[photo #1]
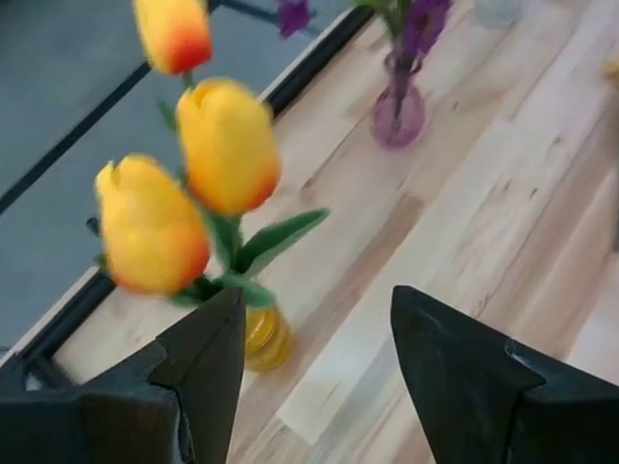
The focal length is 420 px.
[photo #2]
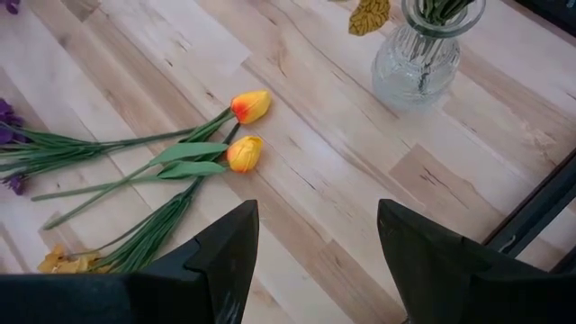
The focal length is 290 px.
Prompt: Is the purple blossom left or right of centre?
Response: left

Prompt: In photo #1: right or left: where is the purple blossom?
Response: right

